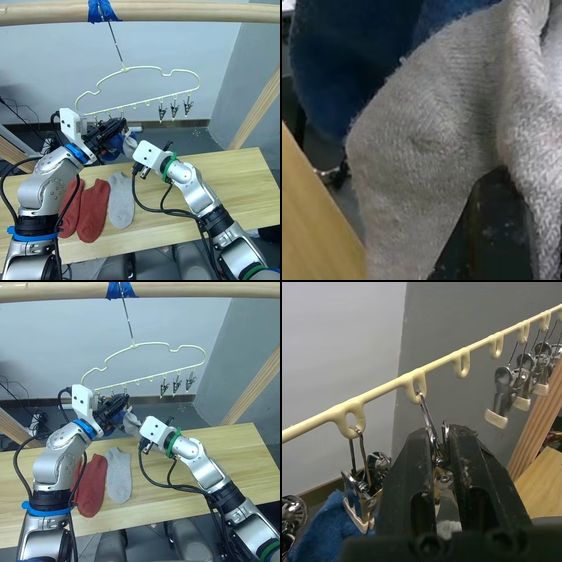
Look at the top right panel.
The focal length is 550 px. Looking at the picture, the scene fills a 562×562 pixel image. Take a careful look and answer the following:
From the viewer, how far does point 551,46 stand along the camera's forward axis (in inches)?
3.79

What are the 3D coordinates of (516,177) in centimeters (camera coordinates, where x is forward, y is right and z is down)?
(7.7, 1.4, 0.5)

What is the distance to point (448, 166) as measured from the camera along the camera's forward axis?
0.338ft

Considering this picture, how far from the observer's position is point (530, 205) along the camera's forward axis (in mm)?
74

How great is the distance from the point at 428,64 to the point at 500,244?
0.05 meters

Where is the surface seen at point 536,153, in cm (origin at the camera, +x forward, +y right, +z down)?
(7.7, 1.6, 0.2)

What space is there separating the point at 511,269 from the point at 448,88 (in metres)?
0.05

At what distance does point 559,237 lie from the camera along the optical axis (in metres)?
0.07

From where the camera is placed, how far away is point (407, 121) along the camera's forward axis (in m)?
0.11

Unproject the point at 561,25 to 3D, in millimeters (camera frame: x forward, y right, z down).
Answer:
(96, 25, -21)

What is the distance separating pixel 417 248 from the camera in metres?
0.11

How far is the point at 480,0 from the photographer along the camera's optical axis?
0.417 feet

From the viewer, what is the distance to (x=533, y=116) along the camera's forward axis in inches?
3.17

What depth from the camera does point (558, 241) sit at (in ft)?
0.23
